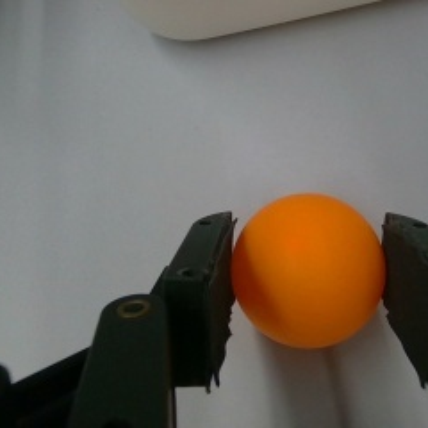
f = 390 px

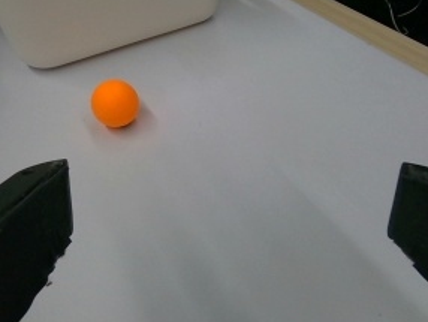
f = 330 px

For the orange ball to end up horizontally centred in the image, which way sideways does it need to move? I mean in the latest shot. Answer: Right.
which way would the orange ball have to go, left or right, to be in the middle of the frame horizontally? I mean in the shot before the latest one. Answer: Left.
